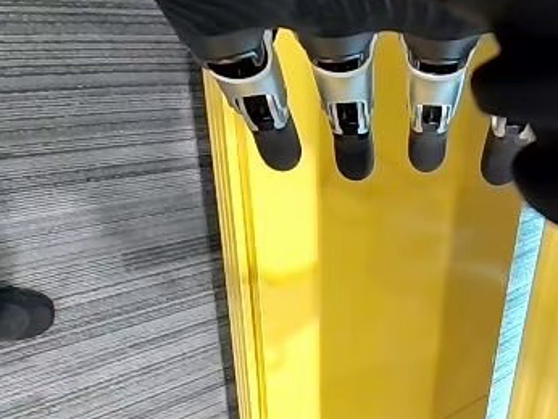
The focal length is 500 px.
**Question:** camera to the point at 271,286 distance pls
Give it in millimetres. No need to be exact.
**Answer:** approx. 543 mm

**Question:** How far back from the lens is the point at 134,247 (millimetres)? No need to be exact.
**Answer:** approx. 630 mm

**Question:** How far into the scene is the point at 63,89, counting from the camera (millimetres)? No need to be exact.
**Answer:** approx. 576 mm

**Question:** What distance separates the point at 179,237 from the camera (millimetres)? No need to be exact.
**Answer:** approx. 647 mm

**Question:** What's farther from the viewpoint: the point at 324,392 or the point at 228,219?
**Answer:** the point at 324,392

